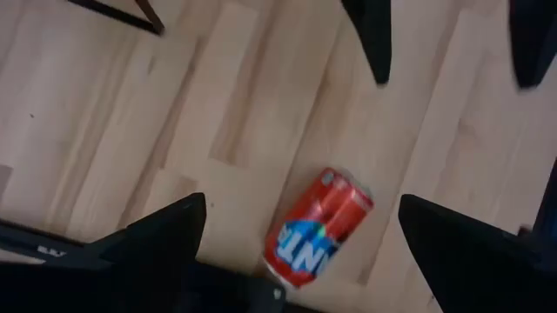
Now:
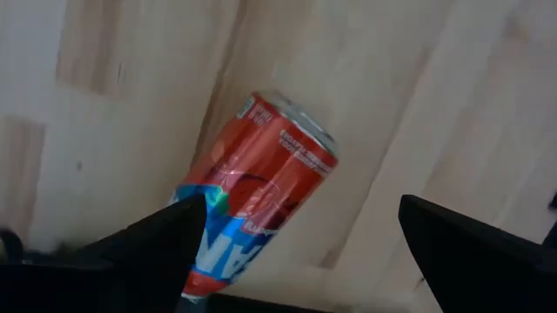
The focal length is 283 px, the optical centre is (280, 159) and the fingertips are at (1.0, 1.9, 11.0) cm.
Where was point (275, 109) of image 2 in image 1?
[340, 175]
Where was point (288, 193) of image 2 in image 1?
[349, 221]
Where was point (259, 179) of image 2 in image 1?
[333, 212]
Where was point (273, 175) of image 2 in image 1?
[340, 209]
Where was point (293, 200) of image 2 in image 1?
[349, 223]
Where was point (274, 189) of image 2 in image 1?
[341, 217]
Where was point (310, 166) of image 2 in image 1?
[359, 205]
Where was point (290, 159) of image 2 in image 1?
[349, 201]
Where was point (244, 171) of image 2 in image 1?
[324, 208]
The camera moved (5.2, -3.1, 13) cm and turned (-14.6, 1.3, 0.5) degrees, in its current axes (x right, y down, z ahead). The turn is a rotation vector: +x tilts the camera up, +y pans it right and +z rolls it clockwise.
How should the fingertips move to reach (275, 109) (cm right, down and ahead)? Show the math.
Match in image 1: (340, 175)
Lens distortion: small
Corrected for the turn = (340, 175) rotated by (14.6, -1.3, -0.5) degrees = (334, 102)
Disparity in x = 334 - 275 = 59 px
Pixels from centre = 334 - 280 = 54 px
Depth = (focal length × move right - pixels from centre × move ahead) / disparity = (283 × 5.2 - 54 × 13) / 59 = (1471.6 - 702) / 59 = 769.6 / 59 = 13.0 cm
Right of the camera = (x - centre x) × depth / focal length = (275 - 280) × 13.0 / 283 = -0.2 cm
Down from the camera = (y - centre y) × depth / focal length = (109 - 159) × 13.0 / 283 = -2.3 cm
From the fingertips = (right, down, depth) - fingertips = (-0.2, -2.3, 13.0) - (1.0, 1.9, 11.0) = (-1.2, -4.2, 2.0) cm
Between the fingers? no
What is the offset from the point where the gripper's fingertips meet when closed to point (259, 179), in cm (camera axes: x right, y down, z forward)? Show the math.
Match in image 1: (333, 212)
Lens distortion: small
Corrected for the turn = (333, 212) rotated by (14.6, -1.3, -0.5) degrees = (326, 139)
Disparity in x = 326 - 259 = 67 px
Pixels from centre = 326 - 280 = 46 px
Depth = (focal length × move right - pixels from centre × move ahead) / disparity = (283 × 5.2 - 46 × 13) / 67 = (1471.6 - 598) / 67 = 873.6 / 67 = 13.0 cm
Right of the camera = (x - centre x) × depth / focal length = (259 - 280) × 13.0 / 283 = -1.0 cm
Down from the camera = (y - centre y) × depth / focal length = (179 - 159) × 13.0 / 283 = 0.9 cm
From the fingertips = (right, down, depth) - fingertips = (-1.0, 0.9, 13.0) - (1.0, 1.9, 11.0) = (-2.0, -1.0, 2.0) cm
Between the fingers? no
